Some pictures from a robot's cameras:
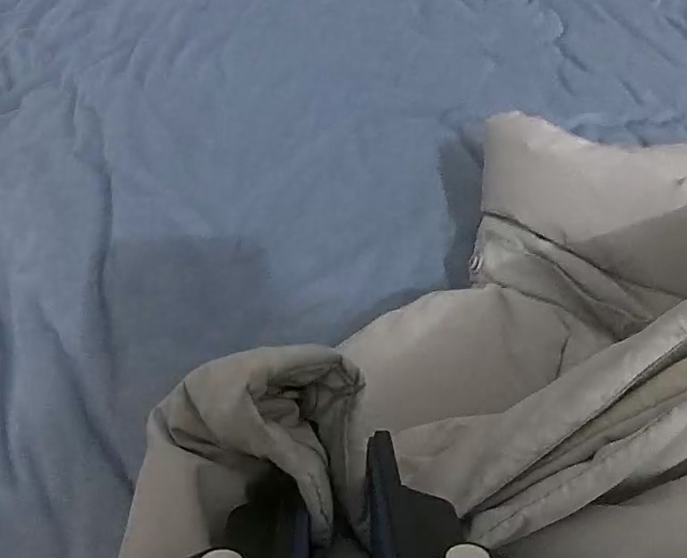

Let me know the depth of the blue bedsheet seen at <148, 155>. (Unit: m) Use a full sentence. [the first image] The blue bedsheet seen at <148, 155> is at a depth of 0.377 m.
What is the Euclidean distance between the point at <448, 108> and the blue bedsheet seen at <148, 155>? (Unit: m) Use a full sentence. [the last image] The distance from the point at <448, 108> to the blue bedsheet seen at <148, 155> is 0.214 m.
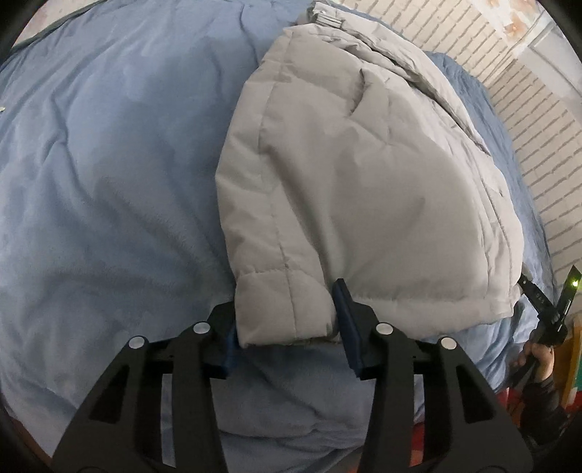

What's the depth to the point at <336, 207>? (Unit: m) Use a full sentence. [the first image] From the lens, the point at <336, 207> is about 0.334 m away.
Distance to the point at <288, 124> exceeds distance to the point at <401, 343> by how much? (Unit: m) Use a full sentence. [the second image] The depth gap between the point at <401, 343> and the farther point at <288, 124> is 0.065 m.
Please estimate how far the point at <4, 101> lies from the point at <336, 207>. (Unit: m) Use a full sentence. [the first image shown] The estimated distance from the point at <336, 207> to the point at <4, 101> is 0.359 m.
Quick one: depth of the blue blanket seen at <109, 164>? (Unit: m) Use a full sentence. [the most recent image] The camera's distance to the blue blanket seen at <109, 164> comes out to 0.111 m.
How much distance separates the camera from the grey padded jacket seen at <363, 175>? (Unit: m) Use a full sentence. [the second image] The camera's distance to the grey padded jacket seen at <363, 175> comes out to 0.136 m.
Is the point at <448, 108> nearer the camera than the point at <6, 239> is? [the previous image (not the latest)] Nope.
